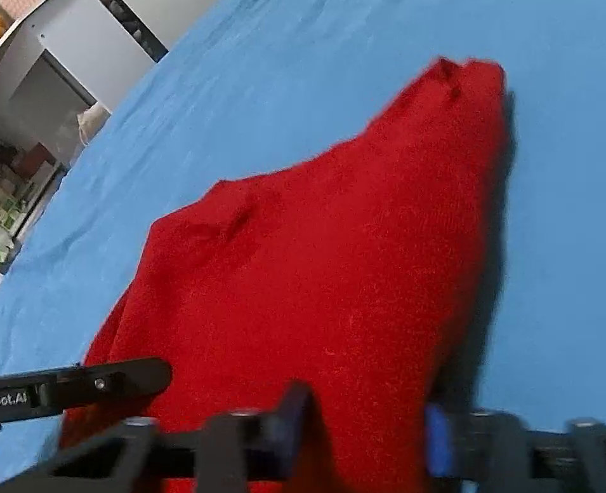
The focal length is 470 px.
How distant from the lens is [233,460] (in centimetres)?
7.6

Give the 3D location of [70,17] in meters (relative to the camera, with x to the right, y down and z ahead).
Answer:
(-0.550, -0.537, 0.915)

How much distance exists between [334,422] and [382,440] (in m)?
0.014

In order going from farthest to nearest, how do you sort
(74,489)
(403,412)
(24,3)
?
(24,3), (403,412), (74,489)

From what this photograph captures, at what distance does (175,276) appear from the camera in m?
0.224

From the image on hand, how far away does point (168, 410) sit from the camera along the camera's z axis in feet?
0.579

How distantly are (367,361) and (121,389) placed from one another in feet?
0.371

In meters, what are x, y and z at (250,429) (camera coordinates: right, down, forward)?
(-0.012, 0.038, 0.093)

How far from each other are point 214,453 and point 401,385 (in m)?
0.057

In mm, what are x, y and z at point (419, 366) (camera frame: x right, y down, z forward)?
(31, 32, 120)

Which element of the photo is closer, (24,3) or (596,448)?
(596,448)

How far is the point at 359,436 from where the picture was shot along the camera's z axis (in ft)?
0.368

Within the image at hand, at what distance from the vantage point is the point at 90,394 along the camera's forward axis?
0.572 feet

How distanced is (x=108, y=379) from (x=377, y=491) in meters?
0.122

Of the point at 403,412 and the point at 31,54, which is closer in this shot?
the point at 403,412

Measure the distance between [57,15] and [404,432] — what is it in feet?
3.743

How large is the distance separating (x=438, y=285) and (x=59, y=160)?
4.380 feet

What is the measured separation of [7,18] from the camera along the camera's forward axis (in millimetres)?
885

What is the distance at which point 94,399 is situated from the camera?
175 millimetres

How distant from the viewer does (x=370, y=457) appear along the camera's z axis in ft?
0.358

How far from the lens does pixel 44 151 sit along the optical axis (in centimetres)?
123.5

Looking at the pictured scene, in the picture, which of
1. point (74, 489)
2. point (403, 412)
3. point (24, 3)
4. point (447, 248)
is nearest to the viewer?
point (74, 489)

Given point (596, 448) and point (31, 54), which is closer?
point (596, 448)
